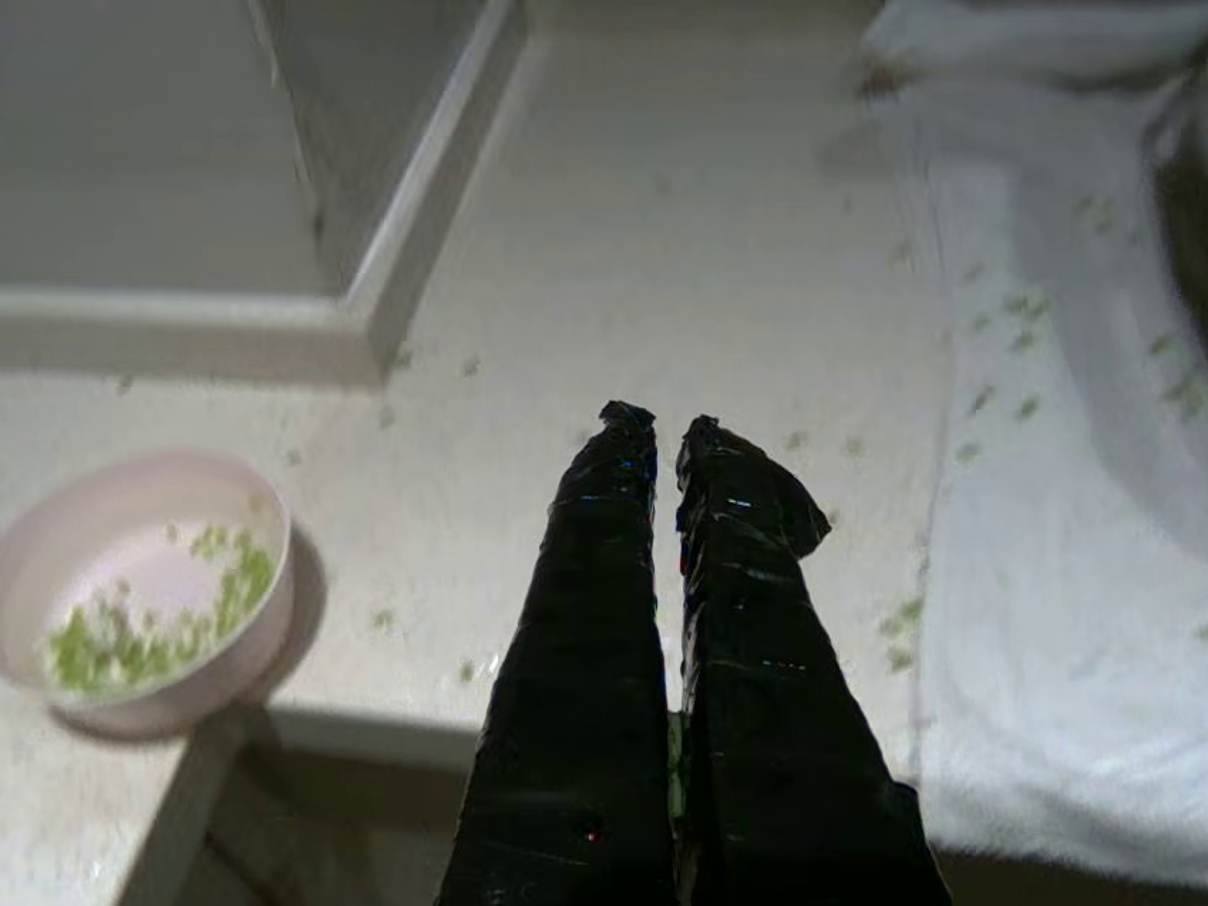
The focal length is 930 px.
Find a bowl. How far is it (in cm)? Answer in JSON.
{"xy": [101, 581], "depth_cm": 36.6}
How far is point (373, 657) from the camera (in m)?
0.356
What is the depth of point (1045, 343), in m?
0.445
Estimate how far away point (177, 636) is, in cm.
35.4
